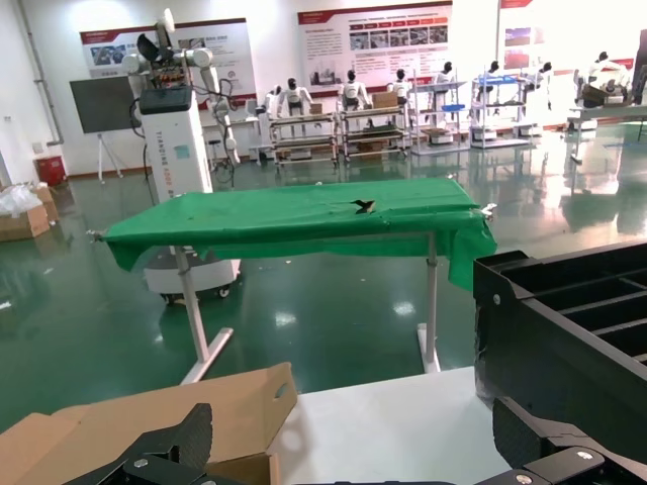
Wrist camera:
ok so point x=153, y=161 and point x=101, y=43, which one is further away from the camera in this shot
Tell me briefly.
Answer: Looks like point x=101, y=43.
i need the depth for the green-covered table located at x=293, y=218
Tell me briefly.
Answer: Looks like 4.1 feet.
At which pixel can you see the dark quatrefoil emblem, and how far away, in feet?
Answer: I can't tell, because I don't see any dark quatrefoil emblem.
